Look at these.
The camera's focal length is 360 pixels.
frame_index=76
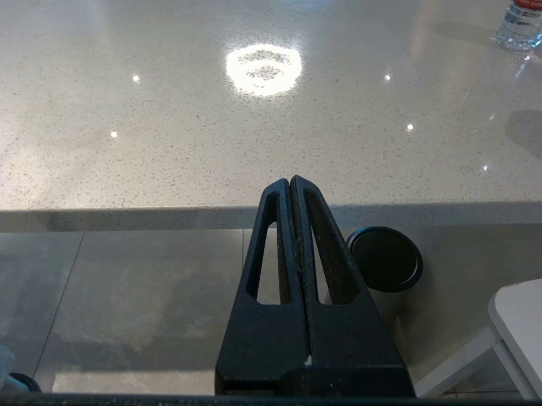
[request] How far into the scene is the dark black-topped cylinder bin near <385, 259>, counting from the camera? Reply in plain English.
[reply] That's 93.2 centimeters.
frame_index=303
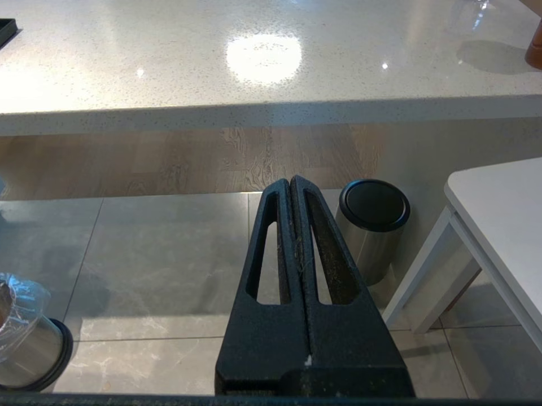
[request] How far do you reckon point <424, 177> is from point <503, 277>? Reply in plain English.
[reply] It's about 55.5 centimeters.
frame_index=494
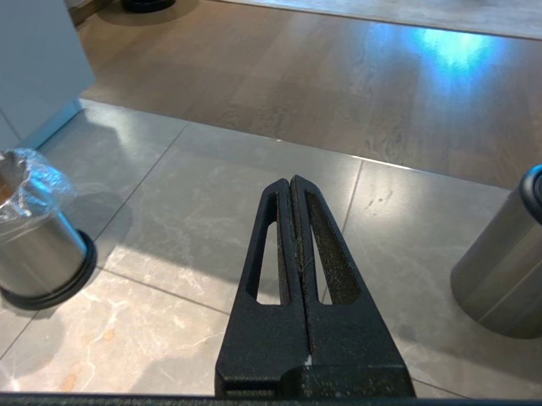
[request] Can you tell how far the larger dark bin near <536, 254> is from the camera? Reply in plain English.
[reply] The camera is 60.5 centimeters from the larger dark bin near <536, 254>.
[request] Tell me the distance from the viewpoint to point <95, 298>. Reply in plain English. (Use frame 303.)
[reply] Somewhere near 114.9 centimeters.
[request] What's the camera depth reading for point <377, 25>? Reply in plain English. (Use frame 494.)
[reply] Somewhere near 160.3 centimeters.
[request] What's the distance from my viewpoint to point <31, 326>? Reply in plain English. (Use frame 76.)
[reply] 106.5 centimeters or so.
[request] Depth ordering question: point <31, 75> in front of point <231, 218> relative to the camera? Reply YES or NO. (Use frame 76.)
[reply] NO
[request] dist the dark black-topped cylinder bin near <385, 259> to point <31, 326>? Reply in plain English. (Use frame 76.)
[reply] Close to 105.6 centimeters.
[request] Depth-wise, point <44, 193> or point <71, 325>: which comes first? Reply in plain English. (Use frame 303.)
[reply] The closer one is point <71, 325>.
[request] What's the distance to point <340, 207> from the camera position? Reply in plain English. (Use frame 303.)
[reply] Somewhere near 104.6 centimeters.
